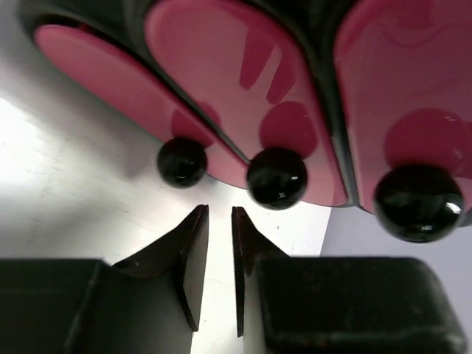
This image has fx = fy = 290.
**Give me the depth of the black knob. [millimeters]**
131

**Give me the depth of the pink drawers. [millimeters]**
98

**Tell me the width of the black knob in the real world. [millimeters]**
28

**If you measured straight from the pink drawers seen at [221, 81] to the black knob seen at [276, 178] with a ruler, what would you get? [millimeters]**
52

